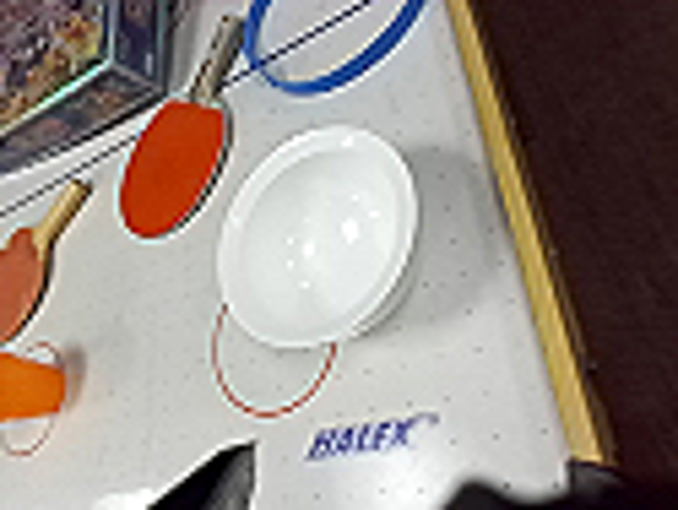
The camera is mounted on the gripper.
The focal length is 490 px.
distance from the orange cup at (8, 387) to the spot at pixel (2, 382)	0.7 centimeters.
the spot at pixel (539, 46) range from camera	114.4 centimeters.
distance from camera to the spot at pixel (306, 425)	33.6 centimeters.
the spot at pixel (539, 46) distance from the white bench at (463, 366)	108.9 centimeters.
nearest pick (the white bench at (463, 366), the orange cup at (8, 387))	The white bench.
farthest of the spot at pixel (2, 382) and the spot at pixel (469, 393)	The spot at pixel (2, 382).
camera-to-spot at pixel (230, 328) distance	40.6 centimeters.
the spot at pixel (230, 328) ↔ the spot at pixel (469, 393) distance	20.5 centimeters.
